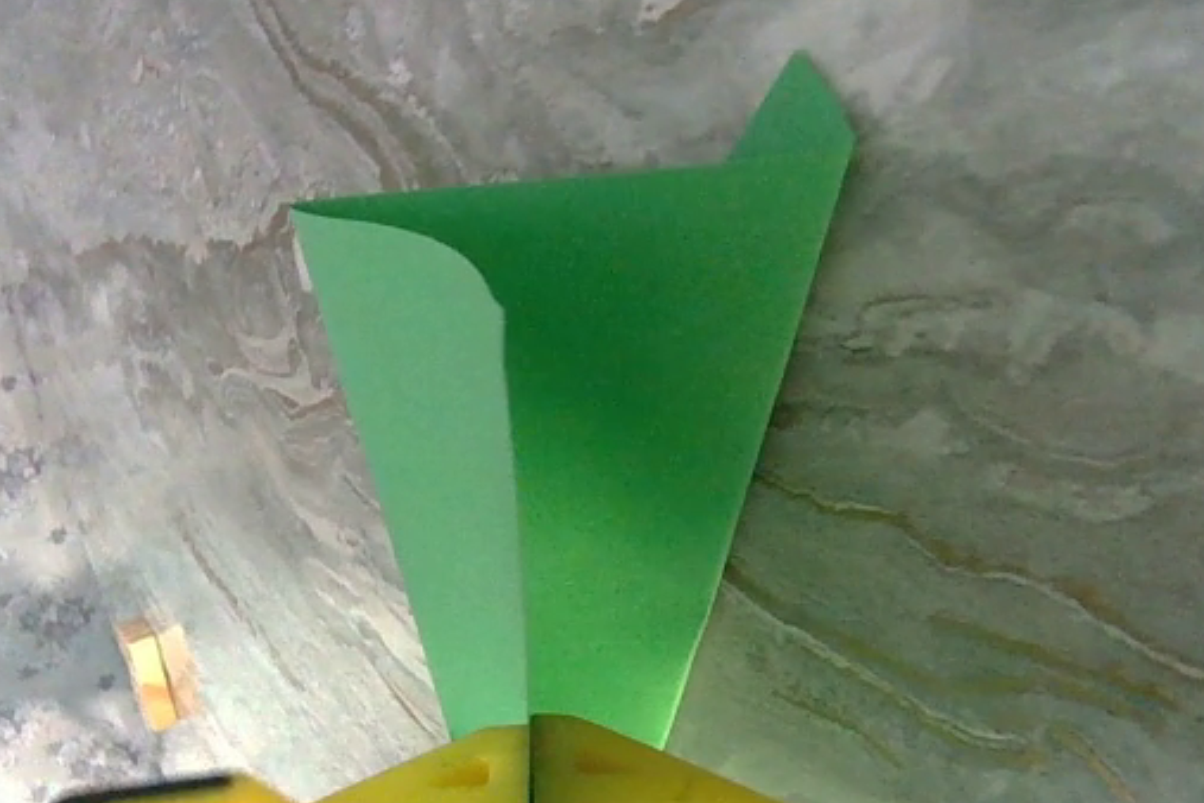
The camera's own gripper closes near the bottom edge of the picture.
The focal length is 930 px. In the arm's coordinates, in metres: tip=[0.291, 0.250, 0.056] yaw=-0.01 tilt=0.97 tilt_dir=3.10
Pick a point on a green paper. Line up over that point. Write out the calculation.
Green paper: pixel (561, 350)
Spot straight below the gripper: (795, 625)
Offset right in the image: about -0.013 m
Offset up in the image: about 0.038 m
Image right, in the arm's axes = (cos(yaw), sin(yaw)) = (cos(-0.01), sin(-0.01)) = (1.000, -0.010)
Image up, in the arm's axes = (-sin(yaw), cos(yaw)) = (0.010, 1.000)
Move = offset right * image right + offset up * image up = -0.013 * (1.000, -0.010) + 0.038 * (0.010, 1.000) = (-0.013, 0.038) m
New position = tip + move = (0.291, 0.250) + (-0.013, 0.038) = (0.278, 0.288) m
Distance to move = sqrt((-0.013)^2 + 0.038^2) = 0.040 m
Lined up already (within 0.02 m)? 0.040 >= 0.02, so no
